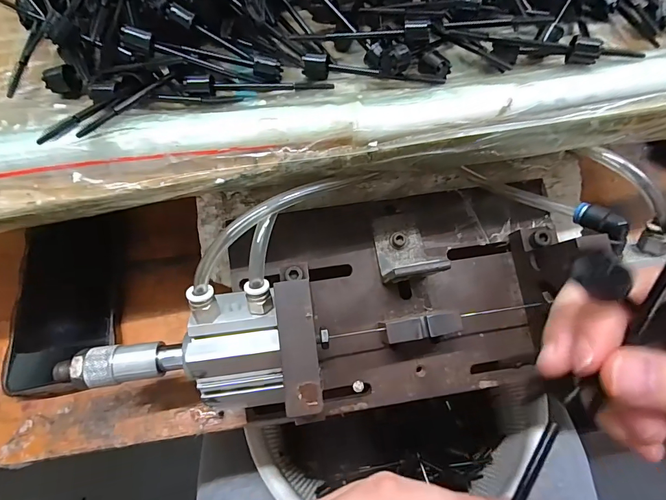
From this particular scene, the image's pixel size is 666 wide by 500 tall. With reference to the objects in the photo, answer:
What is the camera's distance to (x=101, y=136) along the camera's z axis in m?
0.198

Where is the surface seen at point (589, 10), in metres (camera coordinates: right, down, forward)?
(0.182, -0.170, 0.268)

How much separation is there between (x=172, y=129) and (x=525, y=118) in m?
0.199

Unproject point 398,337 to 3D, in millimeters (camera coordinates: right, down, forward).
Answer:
(42, 56, 242)

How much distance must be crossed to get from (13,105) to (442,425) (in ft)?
1.657

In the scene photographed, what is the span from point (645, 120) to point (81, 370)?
0.371 meters

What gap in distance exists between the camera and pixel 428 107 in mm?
210

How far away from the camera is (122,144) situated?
19.9 cm

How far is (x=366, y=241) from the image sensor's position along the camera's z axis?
0.283m

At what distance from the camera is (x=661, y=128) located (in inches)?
9.34

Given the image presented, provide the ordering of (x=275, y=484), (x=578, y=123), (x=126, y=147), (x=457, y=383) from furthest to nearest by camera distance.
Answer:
(x=275, y=484), (x=457, y=383), (x=578, y=123), (x=126, y=147)

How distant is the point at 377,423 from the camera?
478 millimetres

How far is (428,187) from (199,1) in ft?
0.678

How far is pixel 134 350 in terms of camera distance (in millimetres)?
229

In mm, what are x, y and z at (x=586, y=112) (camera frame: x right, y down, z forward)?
(148, -80, 220)

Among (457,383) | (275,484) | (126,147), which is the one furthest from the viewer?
(275,484)

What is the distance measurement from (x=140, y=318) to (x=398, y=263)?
0.216 meters

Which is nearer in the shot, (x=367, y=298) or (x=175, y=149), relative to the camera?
(x=175, y=149)

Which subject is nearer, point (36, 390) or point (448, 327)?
point (448, 327)

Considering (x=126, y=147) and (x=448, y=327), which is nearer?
(x=126, y=147)

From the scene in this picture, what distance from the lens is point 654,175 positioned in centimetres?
38.6

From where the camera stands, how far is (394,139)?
212 mm

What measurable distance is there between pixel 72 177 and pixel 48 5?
0.388 ft
